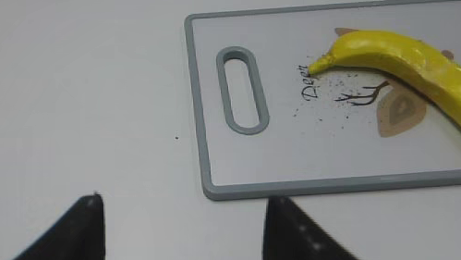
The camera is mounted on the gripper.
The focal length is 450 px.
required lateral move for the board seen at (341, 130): right
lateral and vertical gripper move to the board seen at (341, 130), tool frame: 5.6 in right, then 3.4 in down
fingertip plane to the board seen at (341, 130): 10.7 in
